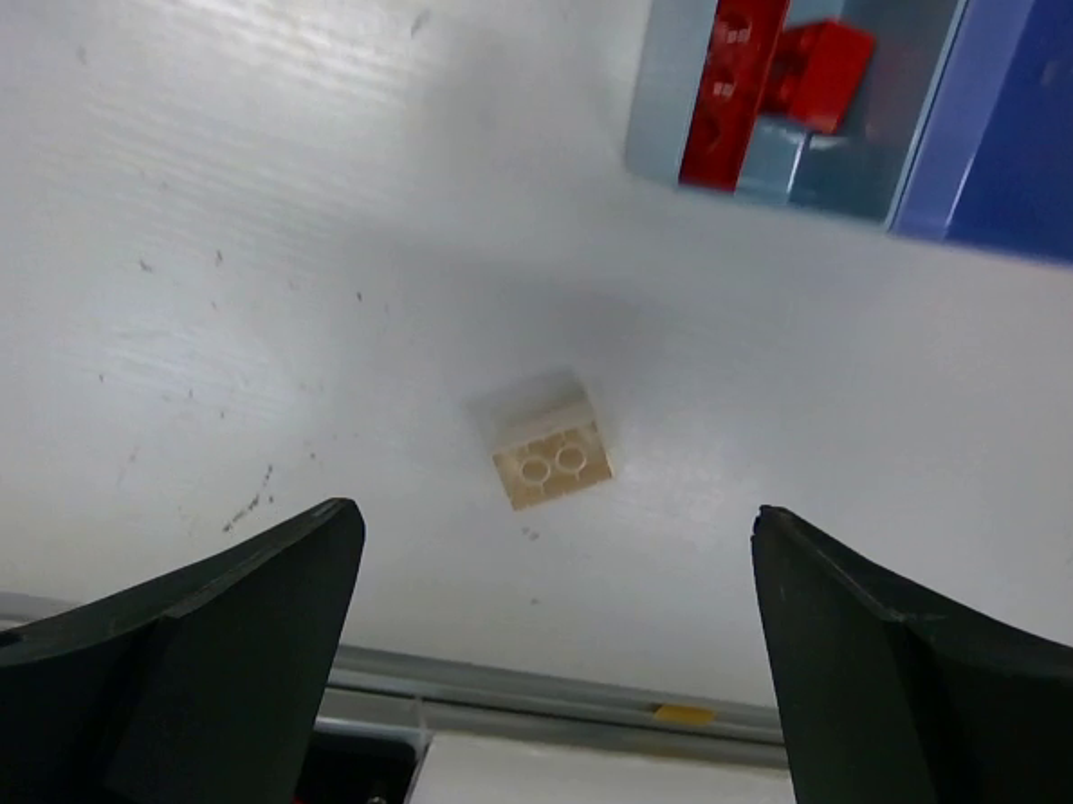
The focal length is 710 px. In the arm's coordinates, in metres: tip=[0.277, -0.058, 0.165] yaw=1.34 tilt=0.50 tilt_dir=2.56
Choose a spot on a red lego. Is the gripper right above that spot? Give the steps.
Red lego: pixel (819, 63)
Where the gripper would land: (495, 328)
Gap right in the picture ~ 0.108 m
Gap up in the picture ~ 0.096 m
Picture right, in the arm's axes = (cos(yaw), sin(yaw)) = (cos(1.34), sin(1.34)) = (0.229, 0.973)
Picture up, in the arm's axes = (-sin(yaw), cos(yaw)) = (-0.973, 0.229)
Move = gap right * picture right + gap up * picture up = 0.108 * (0.229, 0.973) + 0.096 * (-0.973, 0.229) = (-0.069, 0.127) m
Target = tip + move = (0.277, -0.058) + (-0.069, 0.127) = (0.208, 0.069) m
Distance to move = sqrt((-0.069)**2 + 0.127**2) = 0.145 m
Lined up (within 0.02 m)? 0.145 >= 0.02, so no
